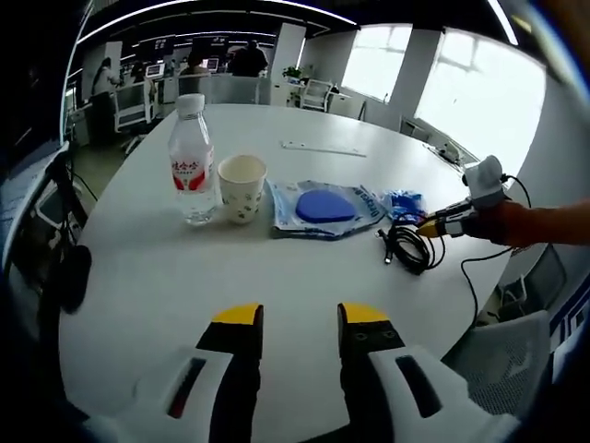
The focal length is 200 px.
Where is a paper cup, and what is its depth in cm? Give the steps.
Pixel: (242, 173)
Edges: (221, 192), (262, 186)
Span in pixels = sqrt((262 - 221)^2 + (192 - 186)^2) = 41 px
True span ≈ 5.2 cm
Depth = focal length * true span / span in pixels = 200 * 5.2 / 41 = 25.4 cm
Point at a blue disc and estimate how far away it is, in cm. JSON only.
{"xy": [318, 207], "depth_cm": 32.6}
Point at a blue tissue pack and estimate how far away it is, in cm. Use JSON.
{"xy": [336, 211], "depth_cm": 33.0}
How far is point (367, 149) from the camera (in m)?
0.669
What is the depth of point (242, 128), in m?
0.572
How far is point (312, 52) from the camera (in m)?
4.131
